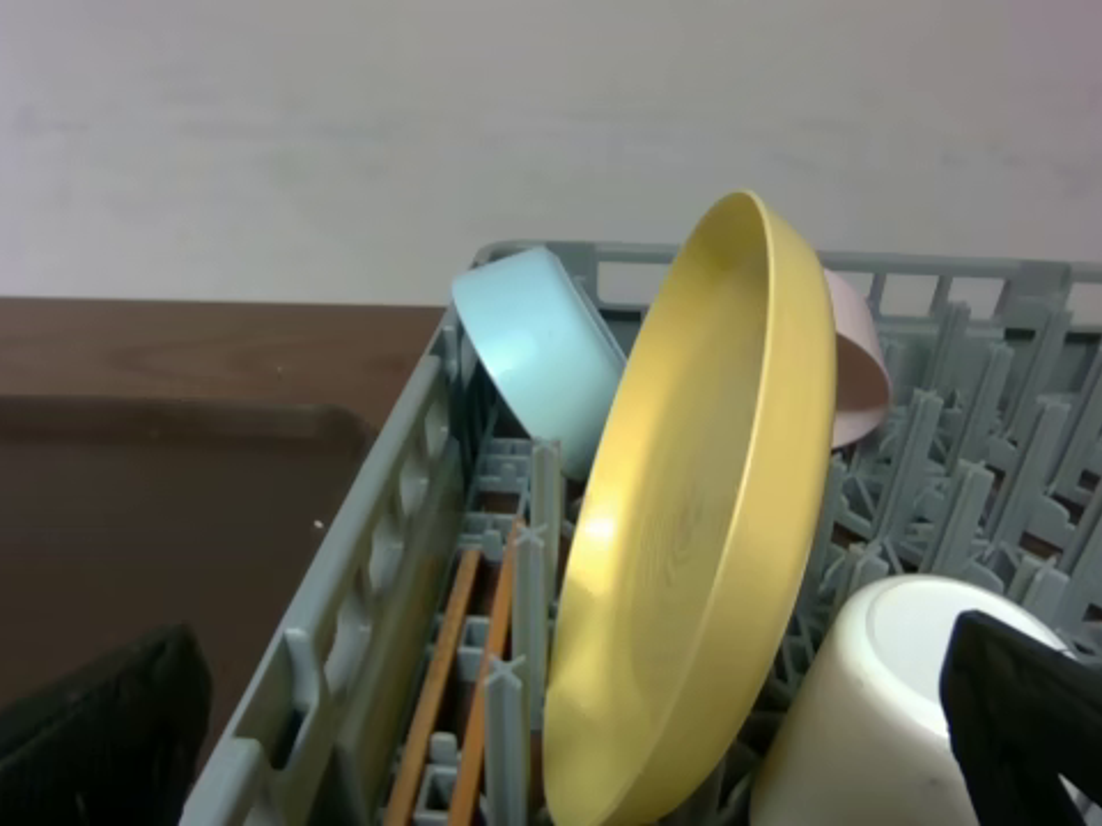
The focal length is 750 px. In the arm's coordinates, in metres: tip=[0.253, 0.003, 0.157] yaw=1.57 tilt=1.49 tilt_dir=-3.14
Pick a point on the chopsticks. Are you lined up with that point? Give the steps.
Chopsticks: pixel (435, 689)
Going straight down, the gripper lands: below the image
Error right in the image: about -0.047 m
Error up in the image: about 0.120 m
Image right, in the arm's axes = (cos(yaw), sin(yaw)) = (cos(1.57), sin(1.57)) = (0.001, 1.000)
Image up, in the arm's axes = (-sin(yaw), cos(yaw)) = (-1.000, 0.001)
Move = error right * image right + error up * image up = -0.047 * (0.001, 1.000) + 0.120 * (-1.000, 0.001) = (-0.120, -0.047) m
Target = tip + move = (0.253, 0.003) + (-0.120, -0.047) = (0.133, -0.044) m
Length of the move = sqrt((-0.120)^2 + (-0.047)^2) = 0.129 m
Lined up (within 0.02 m)? 0.129 >= 0.02, so no
